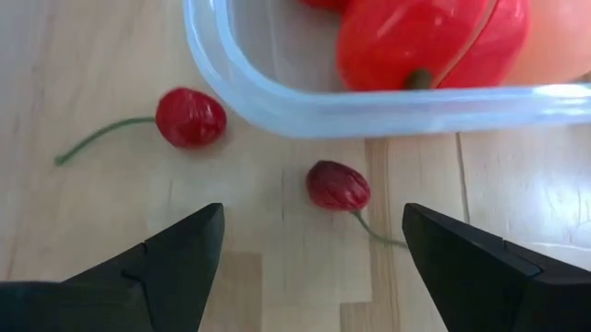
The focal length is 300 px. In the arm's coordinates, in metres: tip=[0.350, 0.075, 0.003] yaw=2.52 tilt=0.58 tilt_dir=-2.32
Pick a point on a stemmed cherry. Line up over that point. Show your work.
Stemmed cherry: at (339, 185)
Going straight down, the gripper lands at: (318, 217)
Gap right in the image ~ 0.005 m
Gap up in the image ~ 0.011 m
Image right, in the arm's axes = (cos(yaw), sin(yaw)) = (cos(2.52), sin(2.52)) = (-0.813, 0.582)
Image up, in the arm's axes = (-sin(yaw), cos(yaw)) = (-0.582, -0.813)
Move = gap right * image right + gap up * image up = 0.005 * (-0.813, 0.582) + 0.011 * (-0.582, -0.813) = (-0.010, -0.006) m
Goal = tip + move = (0.350, 0.075) + (-0.010, -0.006) = (0.340, 0.069) m
Distance to move = sqrt((-0.010)**2 + (-0.006)**2) = 0.012 m
Already lined up (within 0.02 m)? 0.012 < 0.02, so yes
